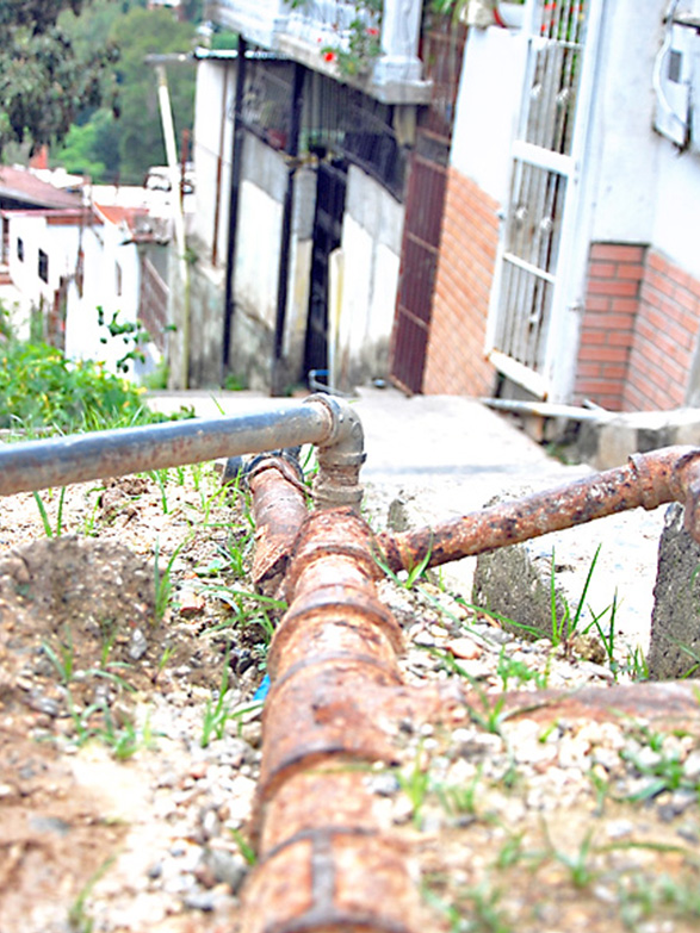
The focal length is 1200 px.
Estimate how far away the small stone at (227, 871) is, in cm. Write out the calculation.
Edges: (202, 856), (244, 879)
Actual span ≈ 7.2 cm
Apparent span = √((244 − 202)² + (879 − 856)²) = 48 px
Distance = focal length × actual span / apparent span = 1200 × 7.2 / 48 = 180.0 cm
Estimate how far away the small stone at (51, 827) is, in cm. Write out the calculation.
Edges: (28, 820), (70, 827)
Actual span ≈ 6.5 cm
Apparent span = √((70 − 28)² + (827 − 820)²) = 43 px
Distance = focal length × actual span / apparent span = 1200 × 6.5 / 43 = 181.4 cm
